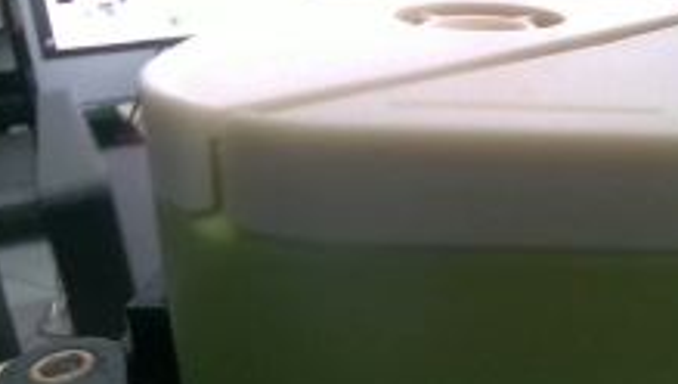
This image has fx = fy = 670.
**Would you say pixel (119, 270) lies more than 7.7 cm from where the camera is? (yes/no)**
yes

**How far off is pixel (69, 277) from whoever took this picture? [centimeters]**
Its depth is about 15.9 cm.

**What's the camera's distance to pixel (456, 348)? [centimeters]**
About 5.5 cm from the camera.

**distance camera pixel (156, 17)
[centimeters]**
About 146.1 cm from the camera.

**Who's farther from the camera here, pixel (94, 199) or pixel (10, 103)?**
Pixel (10, 103) is further away.

**How far off is pixel (320, 295) from whoever took this picture? [centimeters]**
Around 5.5 cm.

**need distance pixel (456, 348) to pixel (156, 17)
[centimeters]**
Around 150.5 cm, point to point.

